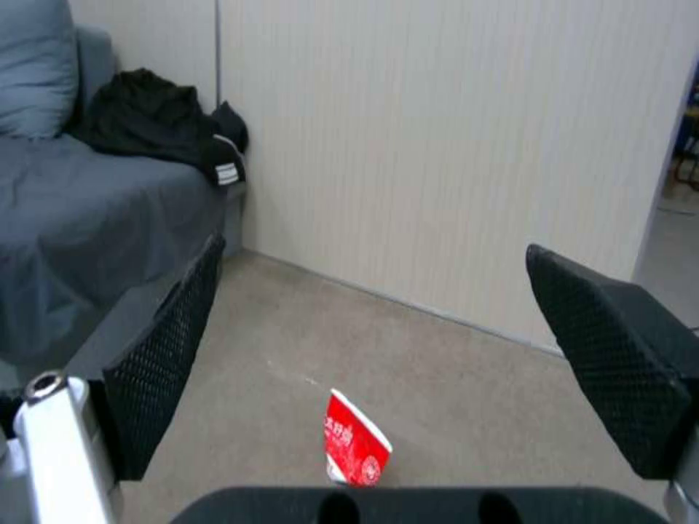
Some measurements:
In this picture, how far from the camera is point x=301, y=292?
1.152 meters.
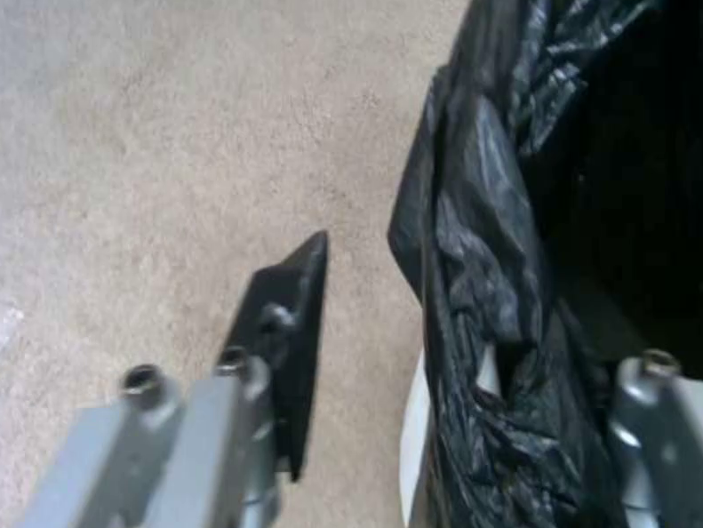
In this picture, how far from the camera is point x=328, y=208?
0.348 meters.
